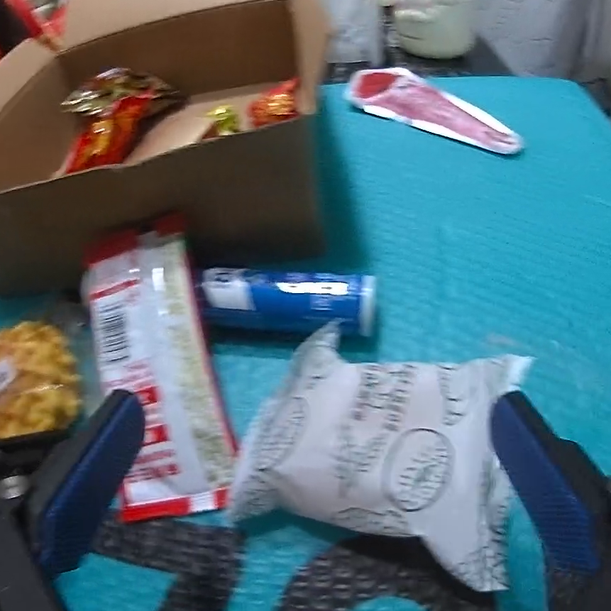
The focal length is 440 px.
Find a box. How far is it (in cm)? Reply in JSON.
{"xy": [156, 201], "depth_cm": 19.8}
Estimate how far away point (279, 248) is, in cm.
23.7
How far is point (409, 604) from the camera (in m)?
0.120
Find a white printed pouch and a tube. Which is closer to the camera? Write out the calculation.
White printed pouch: at (392, 450), depth ≈ 12.5 cm
Tube: at (292, 301), depth ≈ 19.2 cm
Comparison: 12.5 < 19.2
Closer: white printed pouch
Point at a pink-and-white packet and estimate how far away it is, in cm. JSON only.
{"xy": [433, 109], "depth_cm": 31.9}
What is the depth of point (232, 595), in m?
0.127
